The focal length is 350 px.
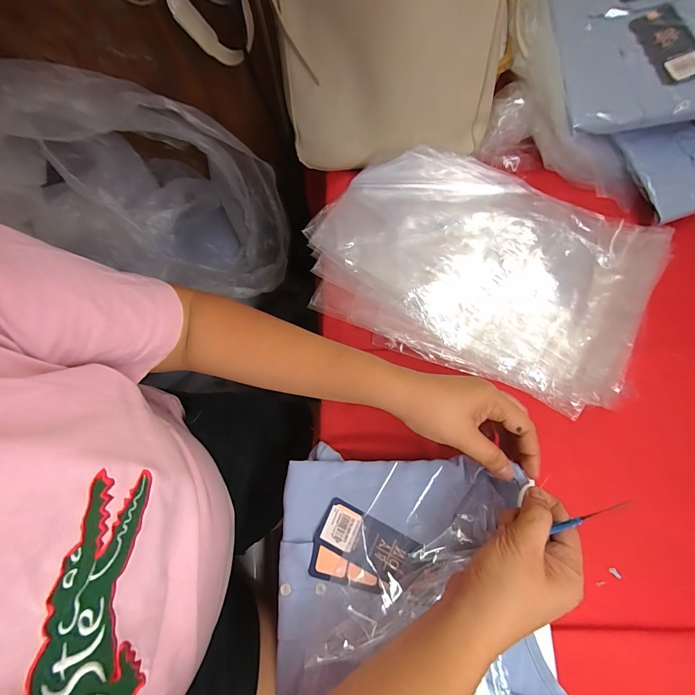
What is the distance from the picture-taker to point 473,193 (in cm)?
48.8

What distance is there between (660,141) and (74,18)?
2.768 feet

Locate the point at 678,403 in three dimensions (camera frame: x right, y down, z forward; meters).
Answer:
(0.400, 0.067, 0.418)

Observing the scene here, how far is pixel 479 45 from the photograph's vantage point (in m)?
0.381

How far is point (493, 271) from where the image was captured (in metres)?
0.453

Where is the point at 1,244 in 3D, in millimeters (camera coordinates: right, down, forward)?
(-209, -62, 209)

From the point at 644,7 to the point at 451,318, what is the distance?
0.507 m

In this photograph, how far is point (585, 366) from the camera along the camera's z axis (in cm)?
38.3

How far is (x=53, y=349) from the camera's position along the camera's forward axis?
22.4 cm

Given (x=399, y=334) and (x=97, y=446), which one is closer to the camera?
(x=97, y=446)

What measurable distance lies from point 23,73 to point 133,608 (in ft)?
2.304

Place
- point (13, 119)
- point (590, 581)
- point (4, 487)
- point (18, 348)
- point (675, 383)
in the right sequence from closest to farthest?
point (4, 487), point (18, 348), point (590, 581), point (675, 383), point (13, 119)

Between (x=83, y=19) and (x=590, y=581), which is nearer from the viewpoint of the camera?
(x=590, y=581)

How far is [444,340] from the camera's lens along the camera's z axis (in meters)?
0.425

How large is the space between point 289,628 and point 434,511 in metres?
0.174

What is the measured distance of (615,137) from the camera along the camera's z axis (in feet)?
1.531

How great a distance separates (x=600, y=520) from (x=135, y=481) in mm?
456

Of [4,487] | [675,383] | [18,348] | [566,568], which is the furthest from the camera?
[675,383]

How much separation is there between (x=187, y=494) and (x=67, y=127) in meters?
0.593

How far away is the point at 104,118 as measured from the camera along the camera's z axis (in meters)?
0.563

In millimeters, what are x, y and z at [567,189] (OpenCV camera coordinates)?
(307, -221, 483)

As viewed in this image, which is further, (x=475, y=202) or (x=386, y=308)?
(x=475, y=202)

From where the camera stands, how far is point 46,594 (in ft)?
0.597
